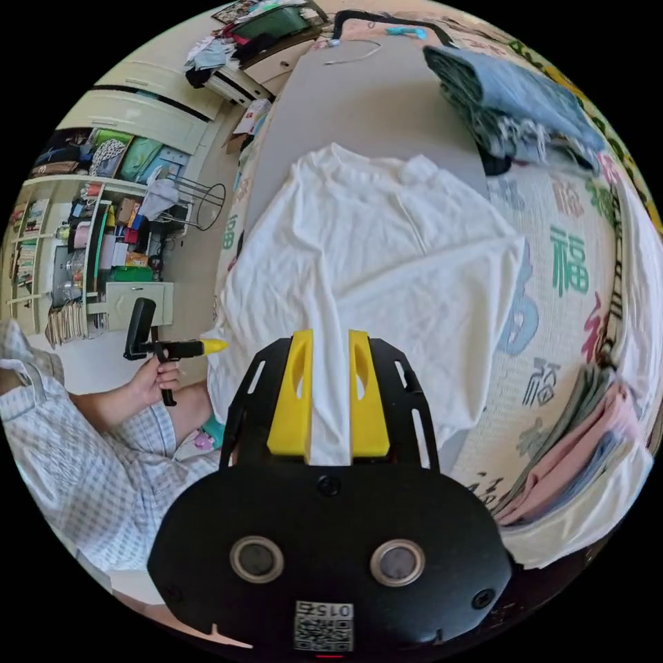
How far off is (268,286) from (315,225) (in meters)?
0.13

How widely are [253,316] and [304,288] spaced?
0.11m

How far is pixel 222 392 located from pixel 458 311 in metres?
0.51

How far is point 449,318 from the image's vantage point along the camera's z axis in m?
0.22

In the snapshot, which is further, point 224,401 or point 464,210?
point 224,401

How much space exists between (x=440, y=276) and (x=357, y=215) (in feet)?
0.48

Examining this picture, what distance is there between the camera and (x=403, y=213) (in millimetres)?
225

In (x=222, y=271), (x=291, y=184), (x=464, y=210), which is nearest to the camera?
(x=464, y=210)

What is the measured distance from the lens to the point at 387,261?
0.800 feet

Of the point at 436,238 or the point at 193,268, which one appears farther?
the point at 193,268

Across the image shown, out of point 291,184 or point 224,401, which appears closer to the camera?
point 291,184

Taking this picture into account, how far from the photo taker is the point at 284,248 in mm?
302

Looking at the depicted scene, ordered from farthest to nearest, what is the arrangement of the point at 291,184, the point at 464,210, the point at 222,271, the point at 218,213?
1. the point at 218,213
2. the point at 222,271
3. the point at 291,184
4. the point at 464,210

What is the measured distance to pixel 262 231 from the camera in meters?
0.32

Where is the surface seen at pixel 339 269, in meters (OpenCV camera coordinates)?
(0.012, -0.099, 0.271)

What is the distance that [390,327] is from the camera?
25.0cm

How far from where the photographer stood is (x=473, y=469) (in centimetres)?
23.3

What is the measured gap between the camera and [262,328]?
32.3 centimetres

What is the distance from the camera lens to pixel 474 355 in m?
0.21

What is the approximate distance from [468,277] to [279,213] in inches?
12.85

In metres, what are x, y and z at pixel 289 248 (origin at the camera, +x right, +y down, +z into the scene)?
(-0.071, -0.150, 0.299)

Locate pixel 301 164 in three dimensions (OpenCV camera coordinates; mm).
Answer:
(-54, -316, 267)

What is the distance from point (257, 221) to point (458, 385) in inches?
18.01
